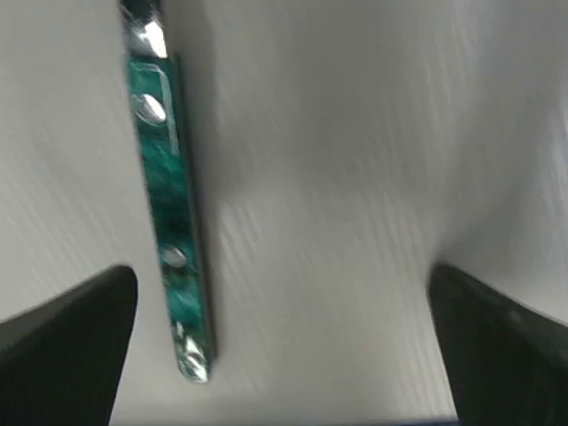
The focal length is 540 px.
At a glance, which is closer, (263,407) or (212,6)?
(212,6)

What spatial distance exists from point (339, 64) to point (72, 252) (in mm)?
110

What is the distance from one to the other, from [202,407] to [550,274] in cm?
13.5

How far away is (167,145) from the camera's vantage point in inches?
5.39

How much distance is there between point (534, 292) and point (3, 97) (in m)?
0.15

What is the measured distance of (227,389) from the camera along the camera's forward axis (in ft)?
0.65

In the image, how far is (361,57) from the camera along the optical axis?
0.12 m

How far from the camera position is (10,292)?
0.657 feet

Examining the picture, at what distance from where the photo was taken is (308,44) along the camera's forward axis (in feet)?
0.40

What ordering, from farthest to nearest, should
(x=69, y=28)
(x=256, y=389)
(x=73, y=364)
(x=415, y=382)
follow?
(x=256, y=389)
(x=415, y=382)
(x=69, y=28)
(x=73, y=364)

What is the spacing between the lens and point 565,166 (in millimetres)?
122

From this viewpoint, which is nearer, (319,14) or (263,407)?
(319,14)

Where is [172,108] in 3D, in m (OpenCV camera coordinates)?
(-0.027, -0.025, 0.131)

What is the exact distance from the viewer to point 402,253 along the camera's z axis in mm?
146

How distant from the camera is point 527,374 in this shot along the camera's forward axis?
9.2 centimetres

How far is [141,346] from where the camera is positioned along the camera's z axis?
0.648 ft

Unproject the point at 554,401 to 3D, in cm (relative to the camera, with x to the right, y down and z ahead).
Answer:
(4.2, 2.9, 8.2)

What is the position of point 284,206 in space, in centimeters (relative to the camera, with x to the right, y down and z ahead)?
(0.0, -0.2, 14.8)

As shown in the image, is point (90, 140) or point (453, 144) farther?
point (90, 140)

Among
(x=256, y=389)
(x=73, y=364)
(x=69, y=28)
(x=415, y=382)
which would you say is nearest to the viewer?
(x=73, y=364)

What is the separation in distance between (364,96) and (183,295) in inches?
3.26

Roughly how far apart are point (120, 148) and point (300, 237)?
0.184 feet

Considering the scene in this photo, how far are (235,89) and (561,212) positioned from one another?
85 mm
